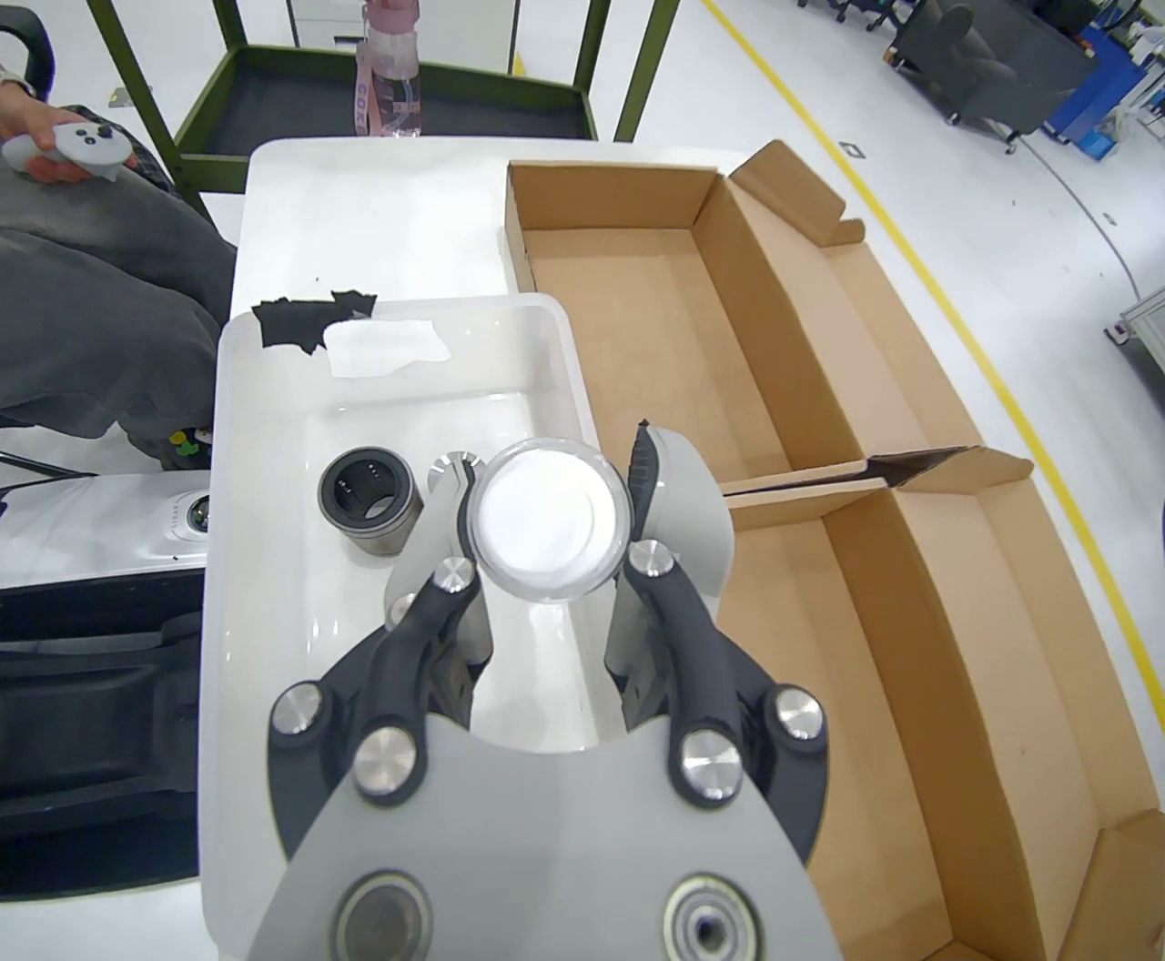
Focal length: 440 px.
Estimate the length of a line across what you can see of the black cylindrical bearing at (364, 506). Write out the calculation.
Actual size ≈ 5.0 cm
Endpoints: (343, 533), (403, 461)
Size in the image = √((403 − 343)² + (533 − 461)²) = 94 px
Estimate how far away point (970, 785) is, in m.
0.249
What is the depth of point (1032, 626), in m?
0.356
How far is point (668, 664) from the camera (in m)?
0.073
